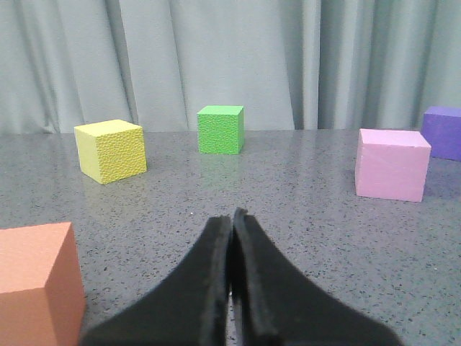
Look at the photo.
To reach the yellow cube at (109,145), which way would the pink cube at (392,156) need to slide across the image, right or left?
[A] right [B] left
[B]

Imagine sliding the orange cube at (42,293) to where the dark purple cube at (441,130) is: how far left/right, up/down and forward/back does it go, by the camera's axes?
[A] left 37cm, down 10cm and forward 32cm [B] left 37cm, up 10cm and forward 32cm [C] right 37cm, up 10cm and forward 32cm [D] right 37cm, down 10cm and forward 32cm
[C]

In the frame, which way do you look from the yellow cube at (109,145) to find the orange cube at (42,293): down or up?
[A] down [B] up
[A]

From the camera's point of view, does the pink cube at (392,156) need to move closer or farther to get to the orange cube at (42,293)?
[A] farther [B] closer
[B]

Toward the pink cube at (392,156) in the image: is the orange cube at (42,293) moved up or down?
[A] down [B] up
[B]

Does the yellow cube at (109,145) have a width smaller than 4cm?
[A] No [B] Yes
[A]

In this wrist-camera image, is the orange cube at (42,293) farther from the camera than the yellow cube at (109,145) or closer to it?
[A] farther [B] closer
[B]

